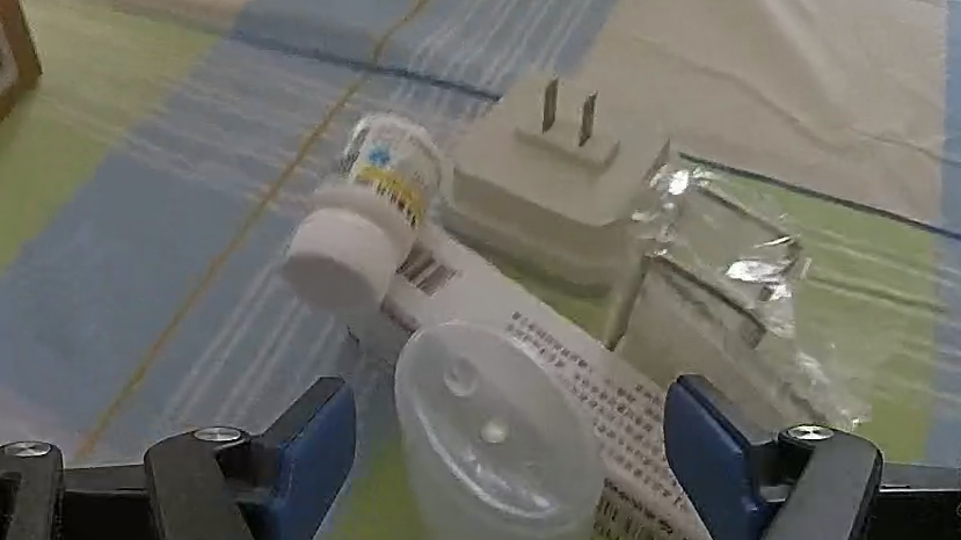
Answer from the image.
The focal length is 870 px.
- the small white pill bottle longest dimension (m): 0.053
- the small white pill bottle width across (m): 0.025
